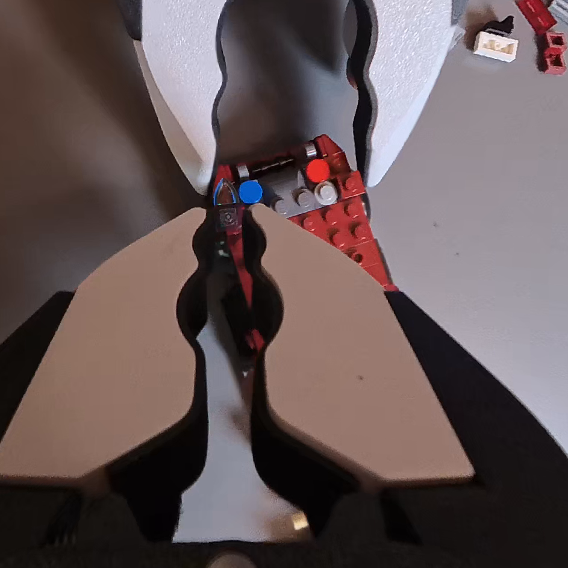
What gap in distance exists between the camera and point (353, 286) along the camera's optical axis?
0.10 metres

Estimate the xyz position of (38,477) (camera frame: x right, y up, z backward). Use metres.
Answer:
(-0.032, -0.025, -0.062)

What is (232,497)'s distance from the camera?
0.624 ft

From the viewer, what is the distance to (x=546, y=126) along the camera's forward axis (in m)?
0.21

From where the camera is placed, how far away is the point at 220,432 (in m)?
0.19

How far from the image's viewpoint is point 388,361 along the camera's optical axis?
84mm

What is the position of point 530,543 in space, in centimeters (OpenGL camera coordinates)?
(2.8, -3.0, -6.3)

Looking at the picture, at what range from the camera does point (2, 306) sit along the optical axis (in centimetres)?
17.1

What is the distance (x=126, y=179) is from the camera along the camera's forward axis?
0.18m

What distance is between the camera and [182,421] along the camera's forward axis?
7.1 cm

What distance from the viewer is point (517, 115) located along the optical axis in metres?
0.21
